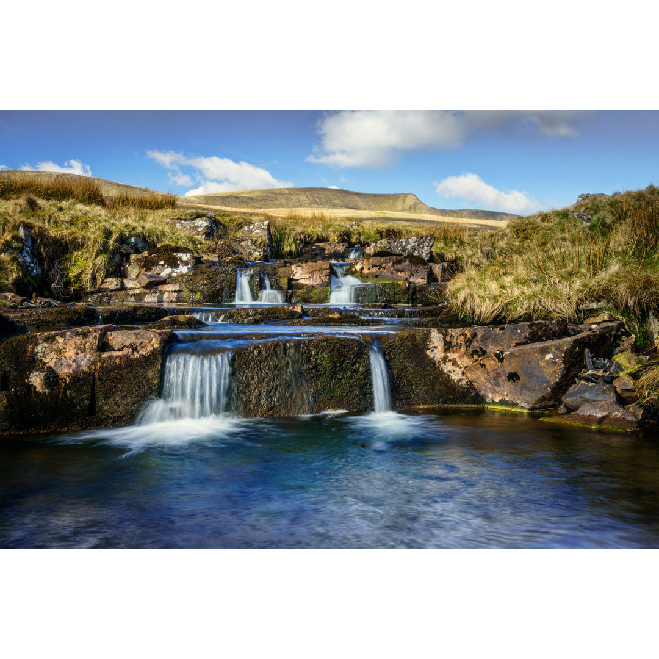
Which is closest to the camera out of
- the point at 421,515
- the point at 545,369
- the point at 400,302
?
the point at 421,515

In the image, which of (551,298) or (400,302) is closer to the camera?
(551,298)

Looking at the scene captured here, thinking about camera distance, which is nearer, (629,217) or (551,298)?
(551,298)

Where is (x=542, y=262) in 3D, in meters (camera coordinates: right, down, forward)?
(3.60, -1.14, 7.66)

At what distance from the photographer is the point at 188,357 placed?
4855 mm

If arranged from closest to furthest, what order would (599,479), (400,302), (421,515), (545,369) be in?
(421,515), (599,479), (545,369), (400,302)

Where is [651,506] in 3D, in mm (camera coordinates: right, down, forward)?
(2050, 1129, 2881)

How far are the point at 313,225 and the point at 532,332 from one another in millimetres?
14409

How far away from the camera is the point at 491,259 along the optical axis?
35.2 feet

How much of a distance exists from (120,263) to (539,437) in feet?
35.5

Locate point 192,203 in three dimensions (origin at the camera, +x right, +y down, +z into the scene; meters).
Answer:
(-19.34, -17.79, 63.84)

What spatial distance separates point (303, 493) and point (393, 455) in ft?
3.53

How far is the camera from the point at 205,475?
3459 mm

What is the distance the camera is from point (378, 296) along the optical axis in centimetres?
1048

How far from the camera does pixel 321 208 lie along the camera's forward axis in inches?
2960

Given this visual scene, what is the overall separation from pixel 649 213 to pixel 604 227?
84.4 inches

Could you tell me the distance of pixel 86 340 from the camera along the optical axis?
4613 mm

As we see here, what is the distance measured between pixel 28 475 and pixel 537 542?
352 centimetres

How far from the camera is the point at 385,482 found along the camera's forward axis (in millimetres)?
3326

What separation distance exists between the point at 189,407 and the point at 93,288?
7408 mm

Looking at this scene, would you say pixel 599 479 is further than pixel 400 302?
No

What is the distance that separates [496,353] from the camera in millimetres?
5457

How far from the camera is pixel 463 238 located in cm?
1691
